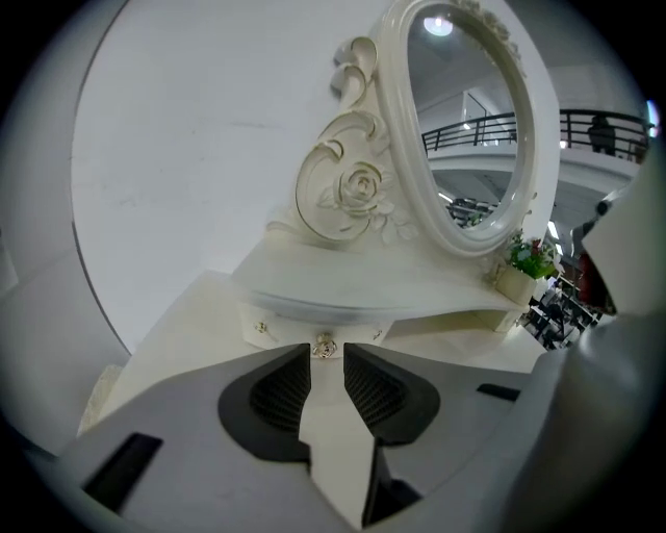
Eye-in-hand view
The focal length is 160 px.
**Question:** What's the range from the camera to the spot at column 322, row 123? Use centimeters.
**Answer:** 16.1cm

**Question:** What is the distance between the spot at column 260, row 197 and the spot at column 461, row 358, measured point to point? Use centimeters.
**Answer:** 42.3cm

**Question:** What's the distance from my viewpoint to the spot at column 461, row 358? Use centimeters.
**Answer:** 20.9cm

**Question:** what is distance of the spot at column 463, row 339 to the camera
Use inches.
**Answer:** 9.8in

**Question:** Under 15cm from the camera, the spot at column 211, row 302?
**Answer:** nope

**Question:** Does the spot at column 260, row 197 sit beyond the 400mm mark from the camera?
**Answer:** nope

